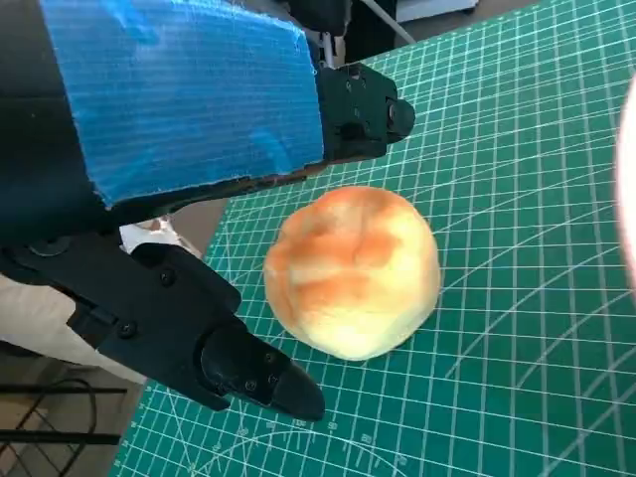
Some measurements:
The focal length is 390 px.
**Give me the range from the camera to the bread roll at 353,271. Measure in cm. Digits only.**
14.4

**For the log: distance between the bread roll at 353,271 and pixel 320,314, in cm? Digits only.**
2.0

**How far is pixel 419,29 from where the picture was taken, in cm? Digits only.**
132.7

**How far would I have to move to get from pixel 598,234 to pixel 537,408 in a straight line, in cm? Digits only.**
7.2

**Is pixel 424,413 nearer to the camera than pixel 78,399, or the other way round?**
pixel 424,413

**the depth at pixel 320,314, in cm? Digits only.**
14.5

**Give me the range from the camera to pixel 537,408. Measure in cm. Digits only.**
13.0

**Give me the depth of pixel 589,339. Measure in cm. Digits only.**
13.3

